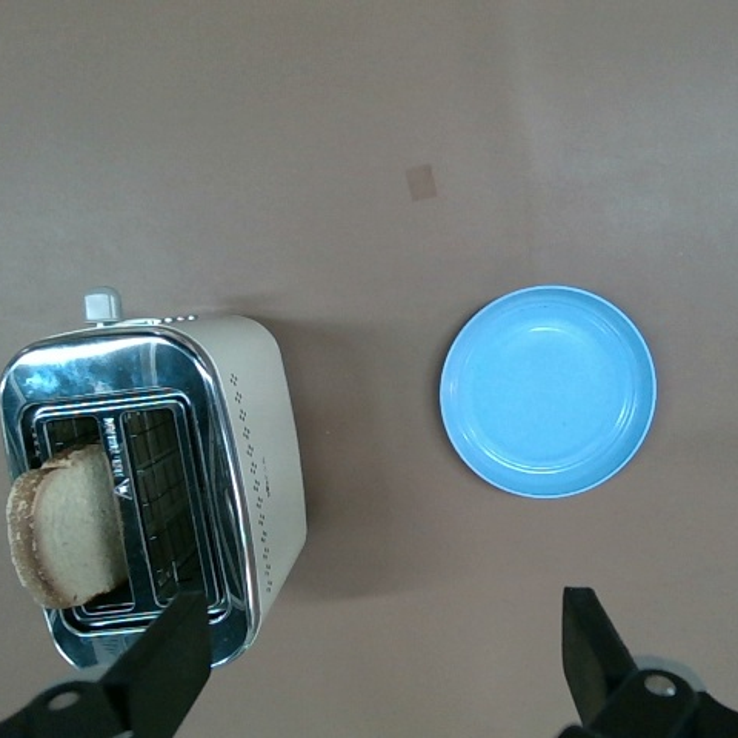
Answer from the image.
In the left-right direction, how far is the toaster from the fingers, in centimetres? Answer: From here, 15.1 cm to the left.
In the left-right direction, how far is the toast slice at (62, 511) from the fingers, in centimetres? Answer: From here, 22.3 cm to the left.
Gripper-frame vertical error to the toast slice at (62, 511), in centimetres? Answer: It's 4.3 cm down in the gripper's frame.
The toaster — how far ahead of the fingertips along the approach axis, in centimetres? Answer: Roughly 22.8 cm ahead of the tips.
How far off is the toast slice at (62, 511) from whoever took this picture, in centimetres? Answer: Estimated at 37.7 cm.
